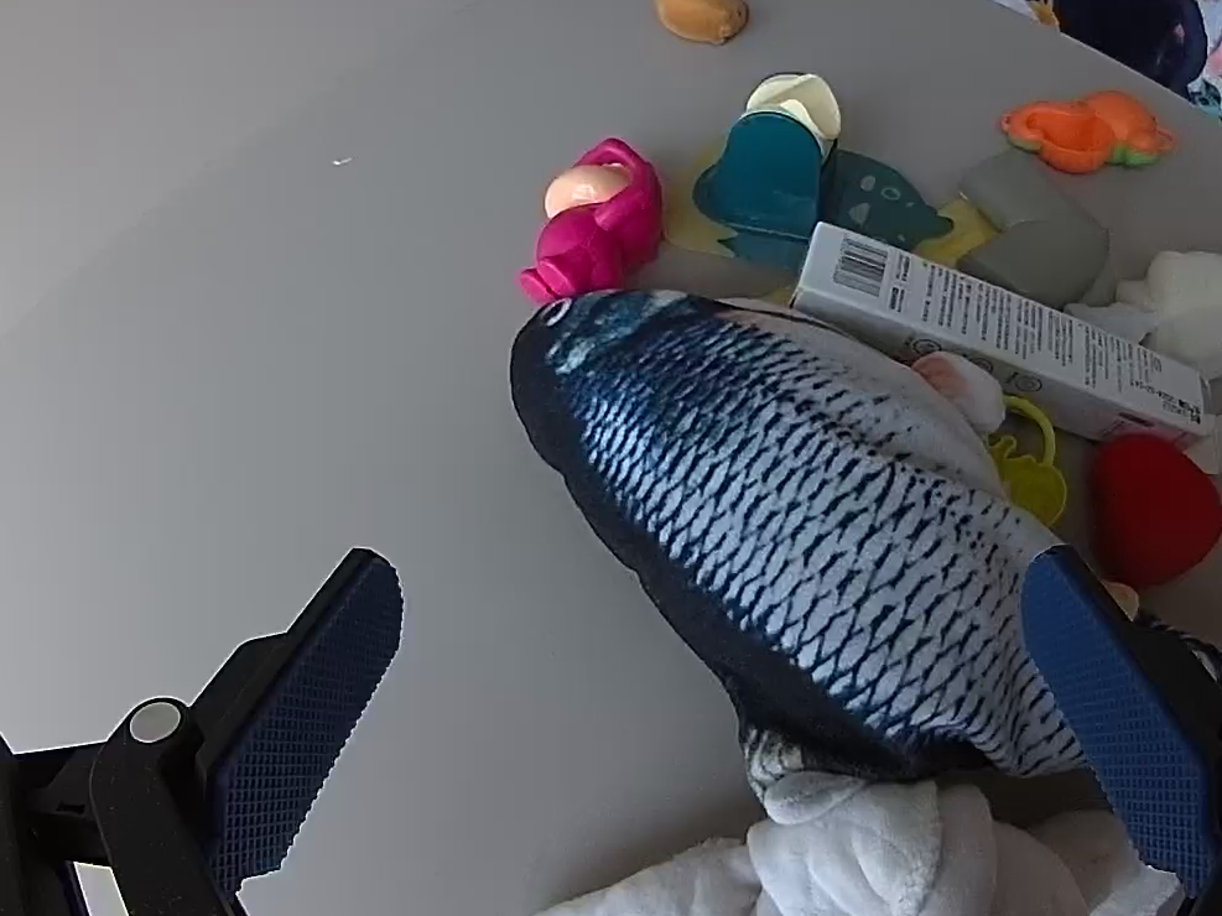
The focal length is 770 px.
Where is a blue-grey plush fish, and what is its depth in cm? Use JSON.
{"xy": [811, 514], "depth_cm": 15.3}
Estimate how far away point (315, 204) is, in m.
0.291
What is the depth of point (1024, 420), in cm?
20.7
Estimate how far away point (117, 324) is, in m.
0.252
